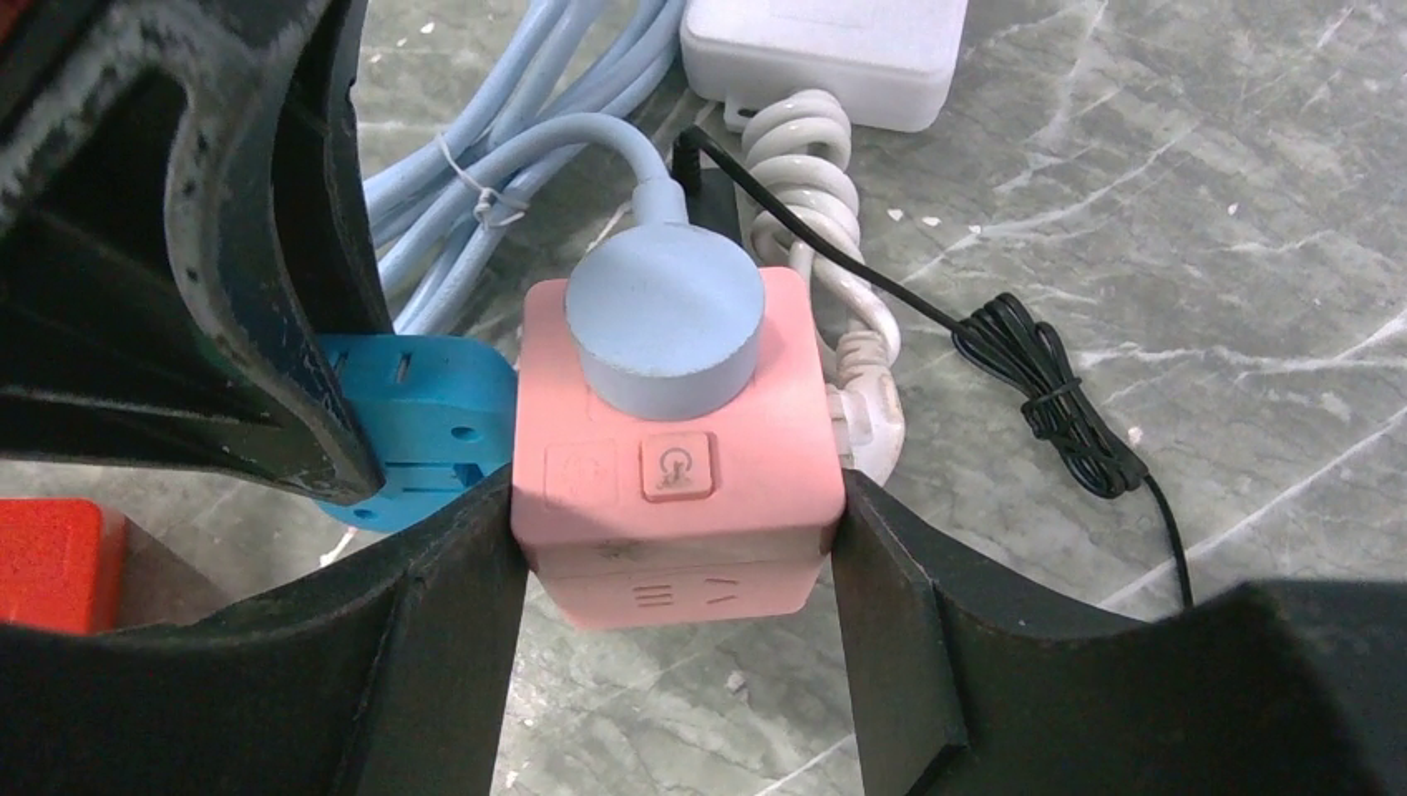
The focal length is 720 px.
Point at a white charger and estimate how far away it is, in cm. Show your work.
Position in the image: (769, 48)
Edge pixels: (686, 66), (954, 66)
Size in the image = 954 - 686 = 268 px
Actual size ≈ 7.8 cm
Distance = focal length × actual size / size in the image = 720 × 7.8 / 268 = 21.0 cm
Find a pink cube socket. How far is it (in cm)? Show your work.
Position in the image: (676, 514)
Edge pixels: (514, 458), (834, 439)
Size in the image = √((834 - 514)² + (458 - 439)²) = 321 px
Actual size ≈ 5.8 cm
Distance = focal length × actual size / size in the image = 720 × 5.8 / 321 = 13.0 cm
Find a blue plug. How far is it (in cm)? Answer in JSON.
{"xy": [427, 385], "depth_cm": 13.8}
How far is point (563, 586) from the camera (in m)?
0.138
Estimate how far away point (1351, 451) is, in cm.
19.5
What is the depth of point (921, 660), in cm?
8.5
